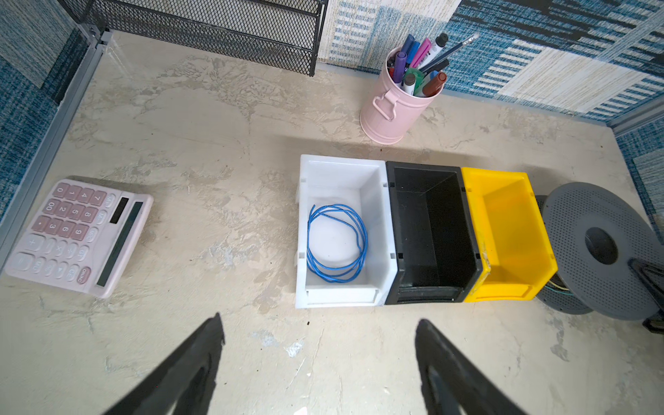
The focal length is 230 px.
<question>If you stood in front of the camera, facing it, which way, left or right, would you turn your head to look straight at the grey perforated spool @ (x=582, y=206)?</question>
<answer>left</answer>
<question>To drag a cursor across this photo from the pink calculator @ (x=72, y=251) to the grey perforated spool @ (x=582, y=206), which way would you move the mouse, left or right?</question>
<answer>right</answer>
